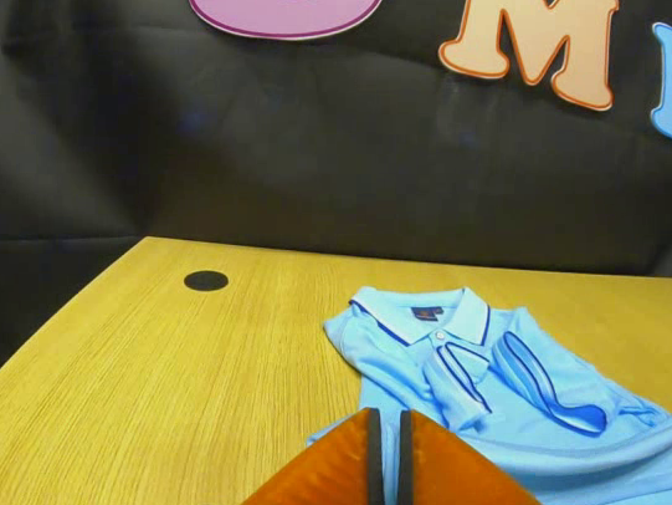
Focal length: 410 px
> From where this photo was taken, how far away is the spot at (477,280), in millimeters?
539 millimeters.
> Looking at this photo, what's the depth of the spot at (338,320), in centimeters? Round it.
Maybe 38 centimeters.
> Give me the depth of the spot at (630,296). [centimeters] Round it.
51 centimeters or so.
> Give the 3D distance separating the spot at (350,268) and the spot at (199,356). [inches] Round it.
It's about 11 inches.
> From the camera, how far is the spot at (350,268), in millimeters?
Close to 550 millimeters.
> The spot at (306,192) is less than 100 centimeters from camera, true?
Yes.
